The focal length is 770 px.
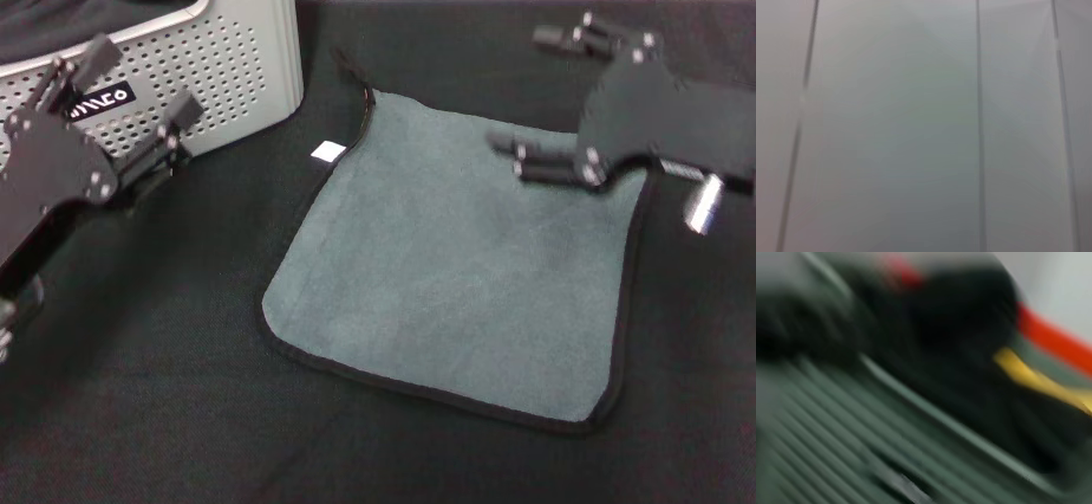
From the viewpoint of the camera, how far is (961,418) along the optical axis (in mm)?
455

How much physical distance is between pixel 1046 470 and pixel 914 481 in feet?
0.29

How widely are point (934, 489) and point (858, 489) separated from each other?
0.200ft

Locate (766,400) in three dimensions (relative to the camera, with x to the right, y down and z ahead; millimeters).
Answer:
(-112, 16, 562)

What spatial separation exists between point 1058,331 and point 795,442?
0.30 metres

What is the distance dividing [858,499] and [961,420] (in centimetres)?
9.6

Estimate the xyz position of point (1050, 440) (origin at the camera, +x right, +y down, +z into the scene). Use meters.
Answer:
(0.071, 0.035, 0.424)

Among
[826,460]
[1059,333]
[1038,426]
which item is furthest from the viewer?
[1059,333]

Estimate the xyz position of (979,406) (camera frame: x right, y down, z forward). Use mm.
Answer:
(33, 16, 450)

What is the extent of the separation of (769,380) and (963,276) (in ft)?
0.53

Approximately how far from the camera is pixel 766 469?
1.835 feet

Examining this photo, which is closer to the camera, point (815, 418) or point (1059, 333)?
point (815, 418)

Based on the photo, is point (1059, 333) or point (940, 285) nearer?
point (940, 285)

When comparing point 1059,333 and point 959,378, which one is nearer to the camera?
point 959,378

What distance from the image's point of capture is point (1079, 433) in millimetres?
415

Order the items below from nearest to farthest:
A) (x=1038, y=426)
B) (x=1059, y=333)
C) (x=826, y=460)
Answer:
(x=1038, y=426) < (x=826, y=460) < (x=1059, y=333)

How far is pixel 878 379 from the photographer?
488 millimetres

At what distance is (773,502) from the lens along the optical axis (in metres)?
0.55

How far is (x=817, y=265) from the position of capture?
516mm

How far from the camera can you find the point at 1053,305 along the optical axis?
2.596 ft

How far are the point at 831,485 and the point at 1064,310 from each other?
0.36 meters

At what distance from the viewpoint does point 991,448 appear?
43.5cm

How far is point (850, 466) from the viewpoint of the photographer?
1.656 feet
